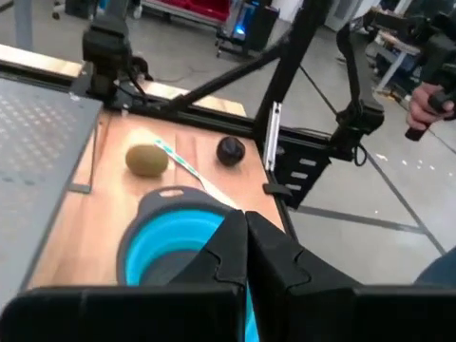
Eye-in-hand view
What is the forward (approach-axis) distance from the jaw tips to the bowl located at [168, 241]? Close to 0.252 metres.
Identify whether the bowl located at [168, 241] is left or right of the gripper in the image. I'm going with left.
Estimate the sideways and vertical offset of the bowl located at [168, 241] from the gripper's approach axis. Go 0.075 metres left and 0.166 metres down.
